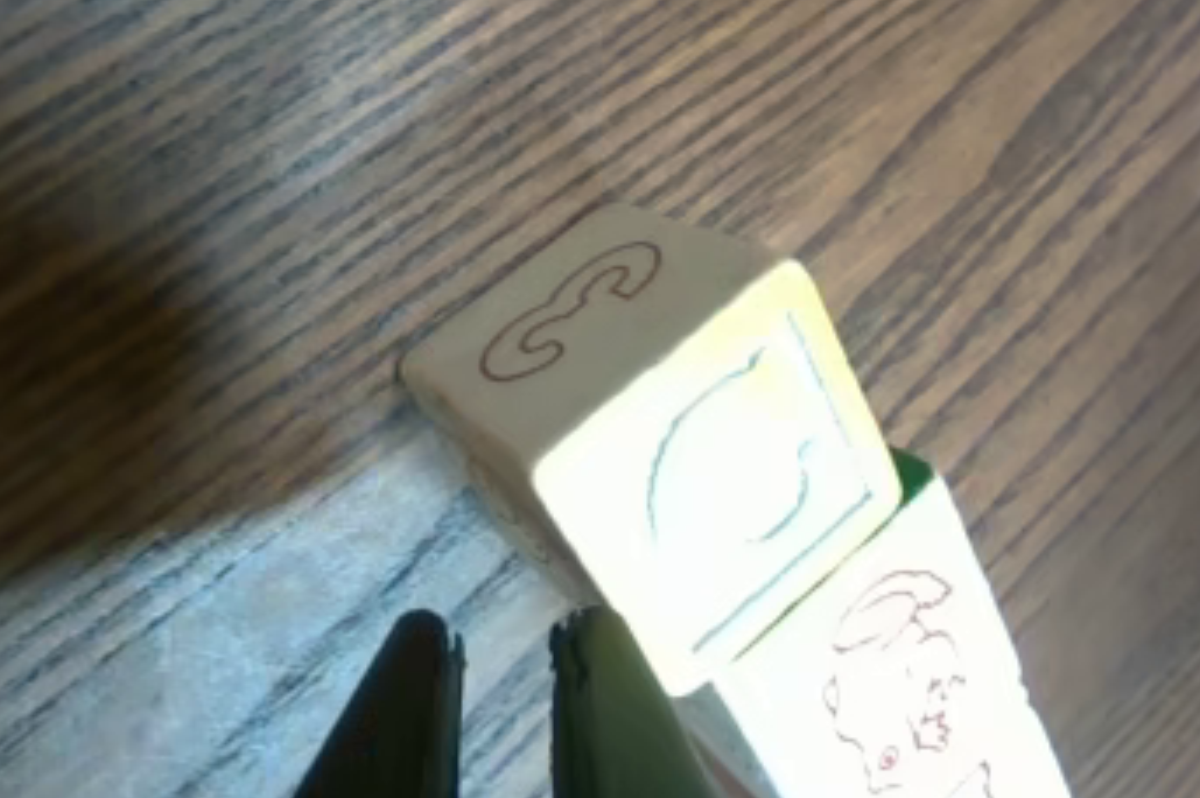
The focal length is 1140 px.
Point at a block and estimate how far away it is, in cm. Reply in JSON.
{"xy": [634, 383], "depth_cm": 9.0}
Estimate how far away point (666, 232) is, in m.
0.108
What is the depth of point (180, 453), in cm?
10.7
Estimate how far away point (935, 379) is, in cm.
14.7
